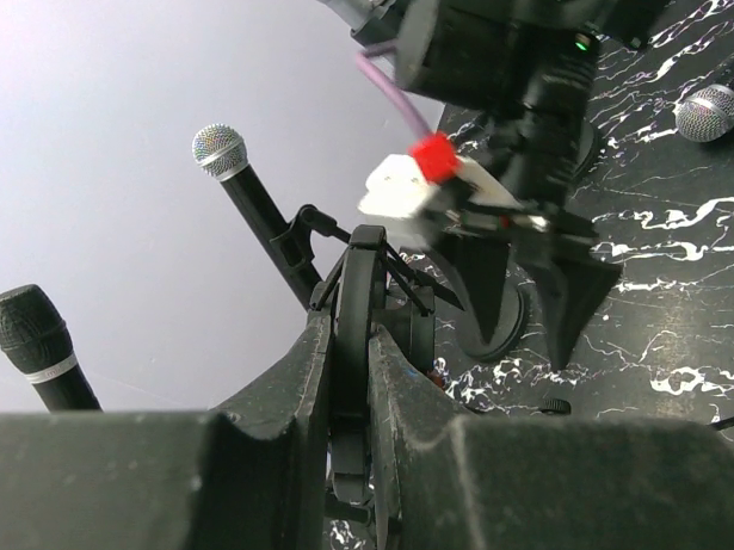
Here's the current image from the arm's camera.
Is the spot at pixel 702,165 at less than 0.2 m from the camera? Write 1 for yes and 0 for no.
0

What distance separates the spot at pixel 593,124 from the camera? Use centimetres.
63.3

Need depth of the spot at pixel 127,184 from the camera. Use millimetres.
689

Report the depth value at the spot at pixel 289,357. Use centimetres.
10.8

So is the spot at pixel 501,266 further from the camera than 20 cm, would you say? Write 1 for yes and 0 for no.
1

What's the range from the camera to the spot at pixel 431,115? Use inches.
39.8

